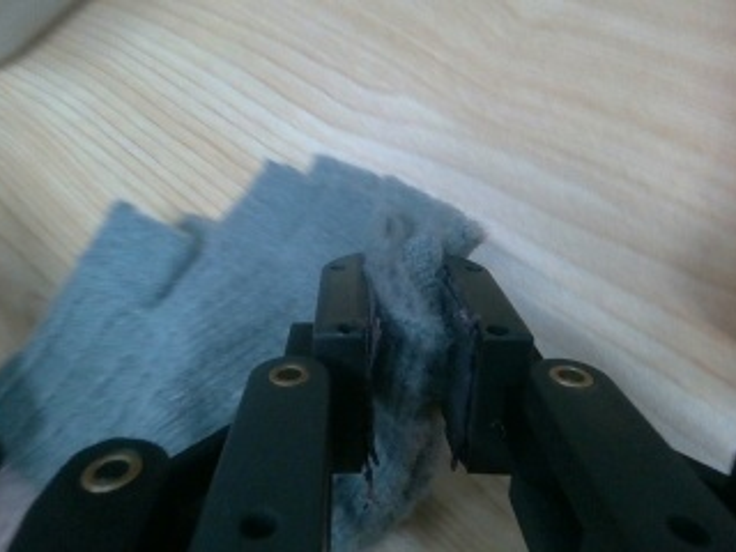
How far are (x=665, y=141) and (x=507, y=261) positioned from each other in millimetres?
57

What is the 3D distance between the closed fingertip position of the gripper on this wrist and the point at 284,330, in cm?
2.4

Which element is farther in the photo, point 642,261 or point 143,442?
point 642,261

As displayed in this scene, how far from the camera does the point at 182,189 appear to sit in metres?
0.168

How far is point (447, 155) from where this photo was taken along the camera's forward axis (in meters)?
0.153

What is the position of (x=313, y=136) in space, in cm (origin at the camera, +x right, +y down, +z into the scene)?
(-1.8, -4.7, 16.7)

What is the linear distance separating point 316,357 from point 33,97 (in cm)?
20.5

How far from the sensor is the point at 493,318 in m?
0.079

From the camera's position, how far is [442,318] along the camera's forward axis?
9.3 centimetres

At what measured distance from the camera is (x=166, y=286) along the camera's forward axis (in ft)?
0.416

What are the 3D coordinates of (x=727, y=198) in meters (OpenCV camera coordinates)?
(0.093, -0.020, 0.131)

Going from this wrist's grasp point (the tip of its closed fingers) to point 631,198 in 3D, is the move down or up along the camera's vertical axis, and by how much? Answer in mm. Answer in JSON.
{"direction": "up", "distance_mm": 27}

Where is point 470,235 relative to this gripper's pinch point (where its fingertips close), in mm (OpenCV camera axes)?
(18, -16, 3)

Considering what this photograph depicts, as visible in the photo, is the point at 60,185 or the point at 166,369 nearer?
the point at 166,369

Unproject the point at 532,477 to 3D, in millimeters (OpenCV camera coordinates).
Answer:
(22, 27, 68)

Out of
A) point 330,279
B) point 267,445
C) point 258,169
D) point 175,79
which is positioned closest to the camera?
point 267,445

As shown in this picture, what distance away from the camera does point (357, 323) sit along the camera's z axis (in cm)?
7.7

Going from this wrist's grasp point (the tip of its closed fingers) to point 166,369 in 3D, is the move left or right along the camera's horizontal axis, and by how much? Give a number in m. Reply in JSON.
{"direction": "left", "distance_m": 0.050}

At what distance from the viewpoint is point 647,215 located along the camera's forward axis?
0.439 feet

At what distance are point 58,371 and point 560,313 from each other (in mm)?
127

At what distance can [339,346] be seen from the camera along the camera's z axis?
0.075 m

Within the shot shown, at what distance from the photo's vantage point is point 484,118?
0.157 meters

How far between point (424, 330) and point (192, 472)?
4.5 centimetres

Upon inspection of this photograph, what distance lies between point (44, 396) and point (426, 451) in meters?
0.094

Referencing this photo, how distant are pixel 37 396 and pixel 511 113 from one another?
15.3cm

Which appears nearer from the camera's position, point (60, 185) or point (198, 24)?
point (60, 185)

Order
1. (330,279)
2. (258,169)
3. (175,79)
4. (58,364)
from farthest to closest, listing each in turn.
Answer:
1. (175,79)
2. (258,169)
3. (58,364)
4. (330,279)
